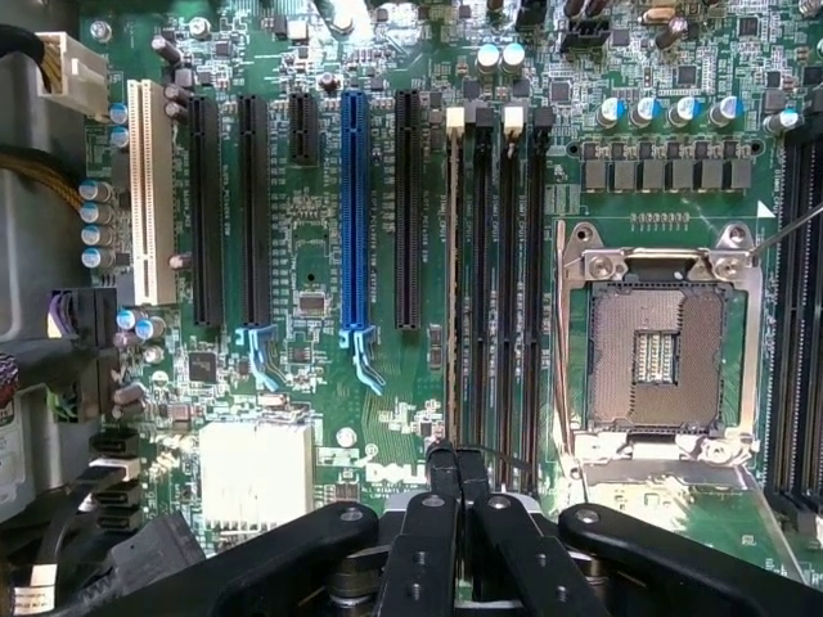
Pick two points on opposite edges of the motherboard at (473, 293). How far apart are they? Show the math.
Actual size ≈ 26.8 cm
Endpoints: (117, 293), (803, 293)
Size in the image = 803 - 117 = 686 px
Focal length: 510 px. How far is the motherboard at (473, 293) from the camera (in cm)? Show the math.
Depth = focal length * actual size / size in the image = 510 * 26.8 / 686 = 19.9 cm
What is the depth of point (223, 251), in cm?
20.6
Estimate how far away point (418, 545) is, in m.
0.089
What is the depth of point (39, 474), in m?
0.201
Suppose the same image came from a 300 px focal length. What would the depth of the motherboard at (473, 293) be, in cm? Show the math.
Depth = focal length * actual size / size in the image = 300 * 26.8 / 686 = 11.7 cm
